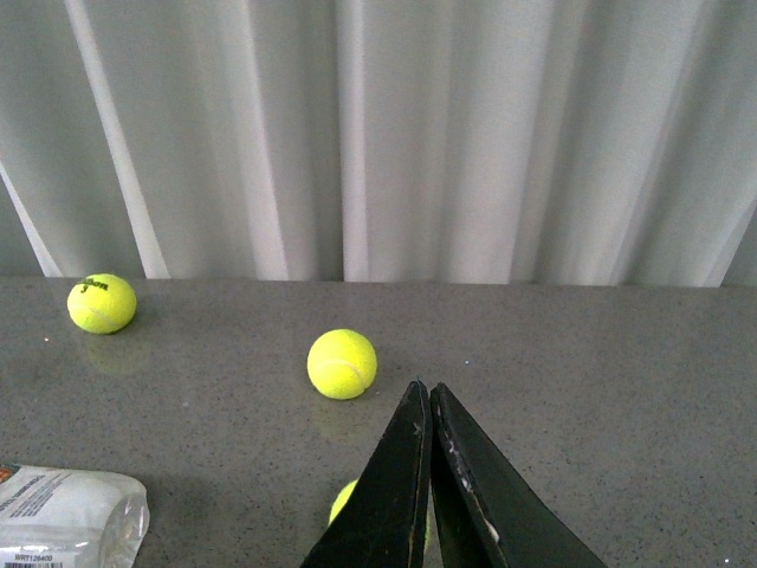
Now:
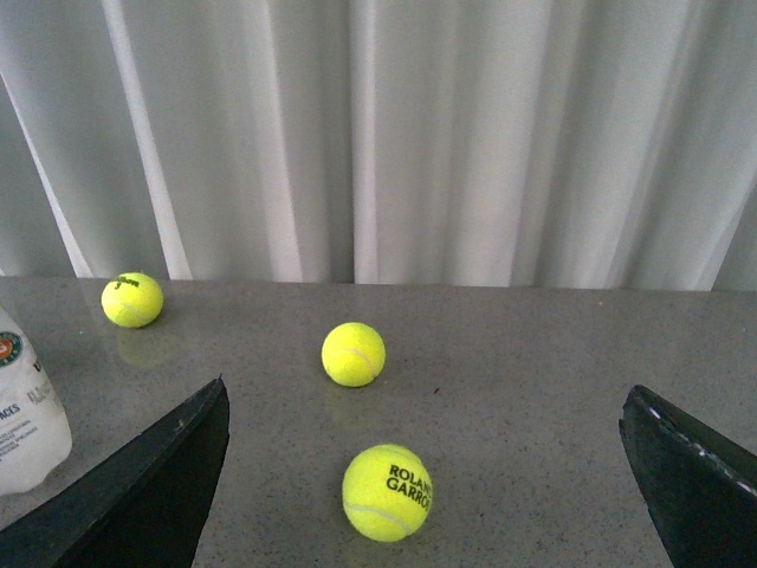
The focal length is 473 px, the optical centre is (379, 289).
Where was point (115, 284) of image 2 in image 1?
[81, 287]
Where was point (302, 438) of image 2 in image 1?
[285, 459]
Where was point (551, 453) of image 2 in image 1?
[558, 473]
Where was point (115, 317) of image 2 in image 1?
[83, 323]
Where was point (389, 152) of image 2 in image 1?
[380, 141]
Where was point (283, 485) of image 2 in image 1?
[264, 516]
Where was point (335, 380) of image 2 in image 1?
[322, 392]
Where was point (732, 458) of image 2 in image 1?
on the gripper
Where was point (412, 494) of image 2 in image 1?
hidden
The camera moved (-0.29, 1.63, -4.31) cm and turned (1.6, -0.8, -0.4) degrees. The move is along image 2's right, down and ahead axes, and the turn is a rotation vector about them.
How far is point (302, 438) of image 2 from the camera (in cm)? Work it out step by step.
Same point in image 1: (285, 459)
Lens distortion: small
Corrected for the turn = (285, 459) rotated by (-1.6, 0.8, 0.4) degrees = (290, 473)
Shift in y = 473 - 438 = 35 px
Pixels from centre = 473 - 289 = 184 px
Depth = (focal length * move down - pixels from centre * move ahead) / shift = (473 * 1.63 - 184 * (-4.31)) / 35 = (770.99 - (-793.04)) / 35 = 1564.03 / 35 = 44.7 cm
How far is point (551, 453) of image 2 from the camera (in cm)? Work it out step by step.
Same point in image 1: (558, 473)
Lens distortion: small
Corrected for the turn = (558, 473) rotated by (-1.6, 0.8, 0.4) degrees = (566, 491)
Shift in y = 491 - 453 = 38 px
Pixels from centre = 491 - 289 = 202 px
Depth = (focal length * move down - pixels from centre * move ahead) / shift = (473 * 1.63 - 202 * (-4.31)) / 38 = (770.99 - (-870.62)) / 38 = 1641.61 / 38 = 43.2 cm
